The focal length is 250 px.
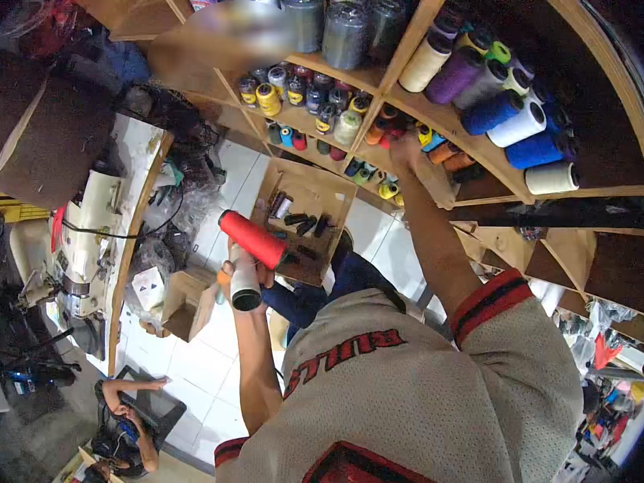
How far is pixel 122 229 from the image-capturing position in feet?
1.803

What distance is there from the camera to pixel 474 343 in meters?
0.186

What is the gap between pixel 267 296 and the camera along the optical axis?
369 millimetres

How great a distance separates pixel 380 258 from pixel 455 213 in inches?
26.79

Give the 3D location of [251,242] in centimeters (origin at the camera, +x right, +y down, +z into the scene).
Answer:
(-10.1, 0.1, 34.4)

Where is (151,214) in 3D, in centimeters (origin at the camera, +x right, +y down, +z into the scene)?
(-85.5, -14.6, 103.1)

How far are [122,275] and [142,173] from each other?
32.7cm

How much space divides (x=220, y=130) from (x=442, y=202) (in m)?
1.179

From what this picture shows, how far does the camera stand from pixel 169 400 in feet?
4.027

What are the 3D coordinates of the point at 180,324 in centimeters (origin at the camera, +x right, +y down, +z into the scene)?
(-75.1, 44.4, 111.1)

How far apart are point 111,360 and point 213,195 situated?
3.193 ft

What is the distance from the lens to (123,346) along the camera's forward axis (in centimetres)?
131.8

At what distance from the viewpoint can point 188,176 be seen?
3.368ft

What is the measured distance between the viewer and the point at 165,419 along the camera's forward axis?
3.706ft

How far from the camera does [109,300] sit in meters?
0.579

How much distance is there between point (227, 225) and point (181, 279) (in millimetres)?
979

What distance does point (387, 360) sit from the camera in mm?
214
